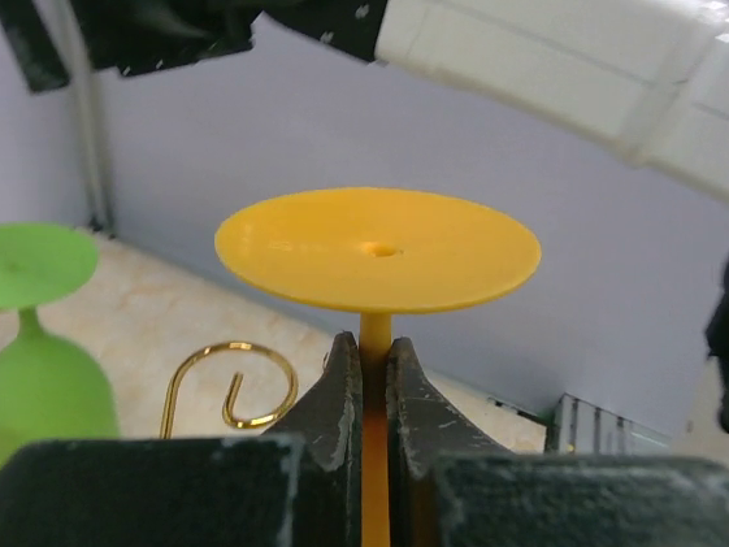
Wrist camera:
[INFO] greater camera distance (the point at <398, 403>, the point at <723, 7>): The point at <723, 7>
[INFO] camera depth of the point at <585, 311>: 59 cm
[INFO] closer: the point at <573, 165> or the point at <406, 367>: The point at <406, 367>
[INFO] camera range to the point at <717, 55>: 15 cm
